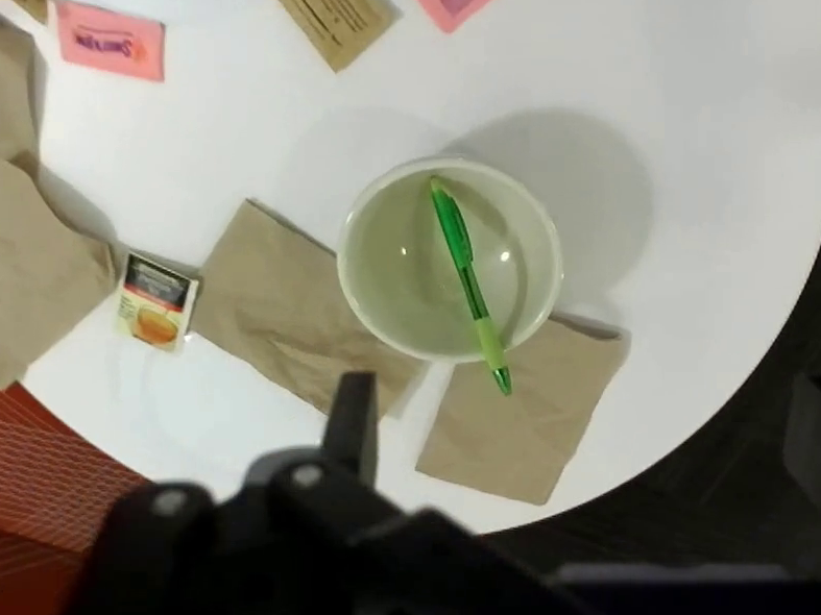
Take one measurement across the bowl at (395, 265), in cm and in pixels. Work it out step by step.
Physical span: about 13.2 cm
Edge pixels: (345, 225), (557, 296)
Apparent span = sqrt((557 - 345)^2 + (296 - 225)^2) = 224 px
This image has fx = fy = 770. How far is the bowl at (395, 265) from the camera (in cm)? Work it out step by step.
Depth = focal length * physical span / apparent span = 770 * 13.2 / 224 = 45.4 cm
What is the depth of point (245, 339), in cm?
53.2
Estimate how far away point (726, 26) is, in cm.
42.8
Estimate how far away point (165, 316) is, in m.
0.536
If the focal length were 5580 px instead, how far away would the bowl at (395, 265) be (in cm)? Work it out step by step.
Depth = focal length * physical span / apparent span = 5580 * 13.2 / 224 = 328.8 cm
